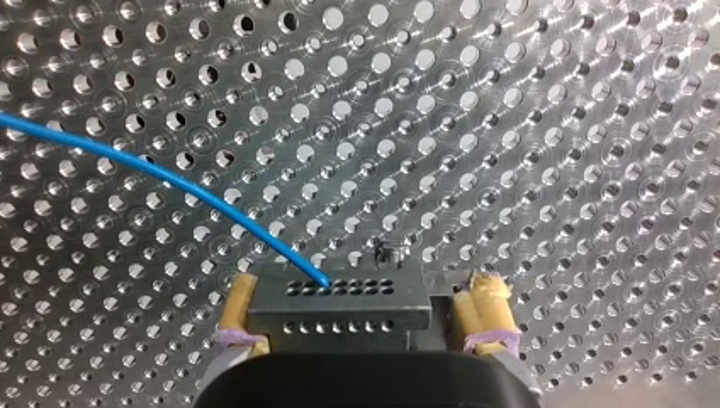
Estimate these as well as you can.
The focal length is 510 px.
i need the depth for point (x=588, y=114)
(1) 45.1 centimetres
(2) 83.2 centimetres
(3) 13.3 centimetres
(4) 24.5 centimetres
(4) 24.5 centimetres
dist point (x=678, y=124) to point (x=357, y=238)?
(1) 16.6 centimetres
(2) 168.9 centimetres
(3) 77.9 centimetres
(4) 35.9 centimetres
(1) 16.6 centimetres
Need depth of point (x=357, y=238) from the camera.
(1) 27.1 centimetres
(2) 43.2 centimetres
(1) 27.1 centimetres
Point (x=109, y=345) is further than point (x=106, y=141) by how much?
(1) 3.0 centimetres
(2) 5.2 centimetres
(2) 5.2 centimetres
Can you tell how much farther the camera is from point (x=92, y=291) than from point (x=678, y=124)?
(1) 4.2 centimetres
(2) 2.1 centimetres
(1) 4.2 centimetres
